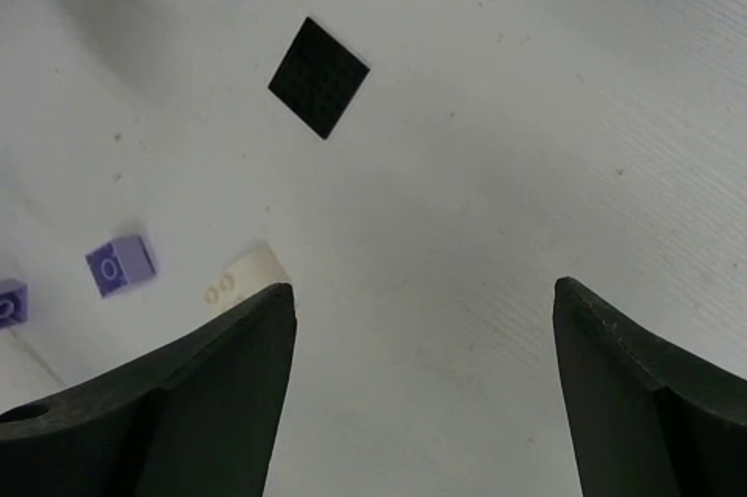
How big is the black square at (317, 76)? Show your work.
True size ≈ 4.5 cm
Opposite edges: (296, 112), (338, 44)
Size in pixels = sqrt((338 - 296)^2 + (112 - 44)^2) = 80 px
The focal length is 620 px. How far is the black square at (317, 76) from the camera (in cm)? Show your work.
Distance = focal length * true size / size in pixels = 620 * 4.5 / 80 = 34.9 cm
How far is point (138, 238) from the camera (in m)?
0.411
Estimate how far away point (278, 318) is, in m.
0.134
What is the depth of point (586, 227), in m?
0.294
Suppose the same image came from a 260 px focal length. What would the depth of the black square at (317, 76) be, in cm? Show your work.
Distance = focal length * true size / size in pixels = 260 * 4.5 / 80 = 14.6 cm
